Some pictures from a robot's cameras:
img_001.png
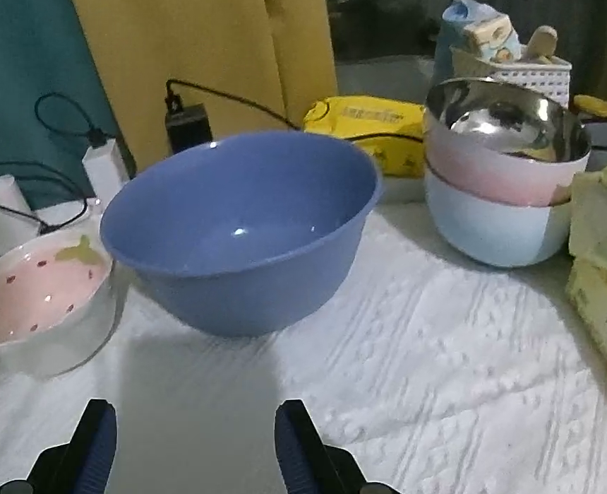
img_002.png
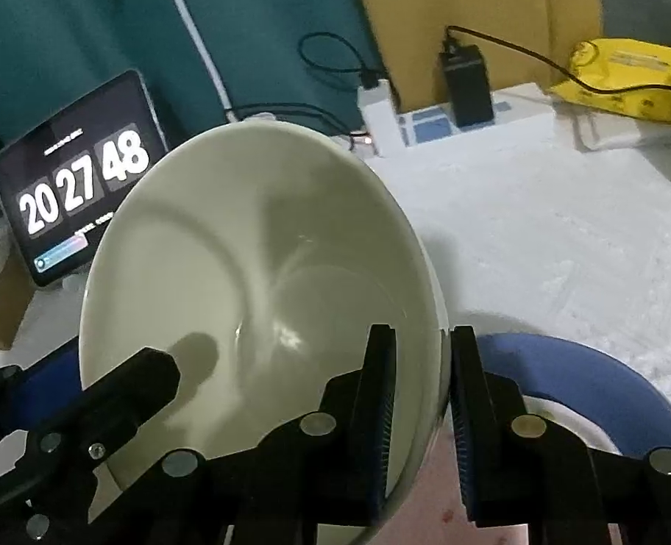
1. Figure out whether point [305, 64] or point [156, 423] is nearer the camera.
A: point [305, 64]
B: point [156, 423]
B
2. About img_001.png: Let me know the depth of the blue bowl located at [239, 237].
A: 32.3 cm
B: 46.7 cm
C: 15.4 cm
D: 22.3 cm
A
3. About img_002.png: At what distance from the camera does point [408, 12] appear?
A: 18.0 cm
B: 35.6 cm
B
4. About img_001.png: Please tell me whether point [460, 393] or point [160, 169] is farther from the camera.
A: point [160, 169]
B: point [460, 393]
A
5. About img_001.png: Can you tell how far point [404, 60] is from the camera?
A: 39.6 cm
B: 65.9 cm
B
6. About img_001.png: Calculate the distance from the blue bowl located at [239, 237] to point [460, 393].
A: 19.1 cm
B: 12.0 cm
A
